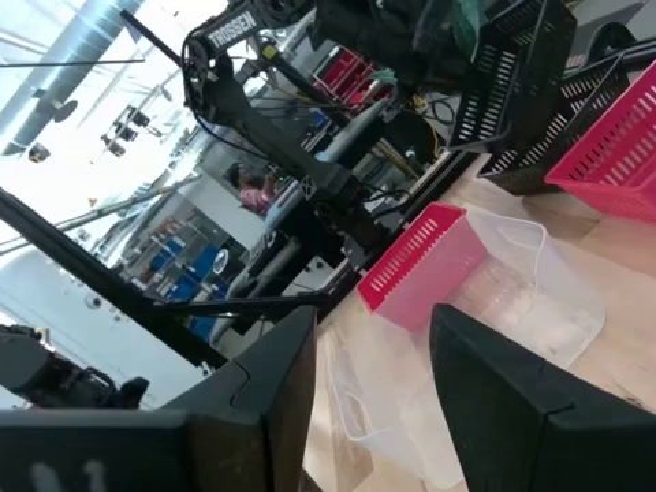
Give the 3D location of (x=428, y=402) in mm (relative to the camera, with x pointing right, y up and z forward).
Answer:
(87, -136, 380)

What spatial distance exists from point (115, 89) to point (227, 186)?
119.1cm

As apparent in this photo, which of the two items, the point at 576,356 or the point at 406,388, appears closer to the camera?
the point at 576,356

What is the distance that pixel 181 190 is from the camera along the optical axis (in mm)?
3854

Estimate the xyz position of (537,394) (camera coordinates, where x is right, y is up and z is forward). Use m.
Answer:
(0.030, -0.021, 0.062)

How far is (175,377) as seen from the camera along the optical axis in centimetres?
388.2

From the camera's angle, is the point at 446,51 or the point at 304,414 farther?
the point at 446,51

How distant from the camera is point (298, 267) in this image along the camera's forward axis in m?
1.324

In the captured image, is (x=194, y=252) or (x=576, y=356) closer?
(x=576, y=356)

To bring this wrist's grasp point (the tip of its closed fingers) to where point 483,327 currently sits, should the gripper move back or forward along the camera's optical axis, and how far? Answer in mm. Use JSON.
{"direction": "back", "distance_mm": 20}

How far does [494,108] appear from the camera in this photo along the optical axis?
21.79 inches

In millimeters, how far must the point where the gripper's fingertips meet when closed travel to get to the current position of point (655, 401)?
217

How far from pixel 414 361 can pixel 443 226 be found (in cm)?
20.3

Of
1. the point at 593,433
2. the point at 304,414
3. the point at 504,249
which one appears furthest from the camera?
the point at 504,249

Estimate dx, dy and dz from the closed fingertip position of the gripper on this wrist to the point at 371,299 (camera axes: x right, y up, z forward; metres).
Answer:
(0.043, -0.050, 0.453)

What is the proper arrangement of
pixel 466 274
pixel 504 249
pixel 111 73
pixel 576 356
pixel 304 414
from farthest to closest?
pixel 111 73, pixel 466 274, pixel 504 249, pixel 576 356, pixel 304 414

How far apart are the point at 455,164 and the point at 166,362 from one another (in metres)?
3.699

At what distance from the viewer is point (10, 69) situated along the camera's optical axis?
3.311 m

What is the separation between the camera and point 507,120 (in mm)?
469

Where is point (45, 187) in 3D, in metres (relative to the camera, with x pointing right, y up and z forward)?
(-2.314, 0.476, 3.624)

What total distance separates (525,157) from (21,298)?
404.8 centimetres

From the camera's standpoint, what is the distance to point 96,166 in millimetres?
3697

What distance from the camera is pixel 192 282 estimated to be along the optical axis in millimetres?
3869

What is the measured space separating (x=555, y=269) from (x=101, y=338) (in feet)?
13.369

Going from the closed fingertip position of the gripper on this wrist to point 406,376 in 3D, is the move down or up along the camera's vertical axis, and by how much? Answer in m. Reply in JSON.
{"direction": "down", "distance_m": 0.112}

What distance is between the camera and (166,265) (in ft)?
12.572

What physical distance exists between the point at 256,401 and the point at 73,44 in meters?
4.148
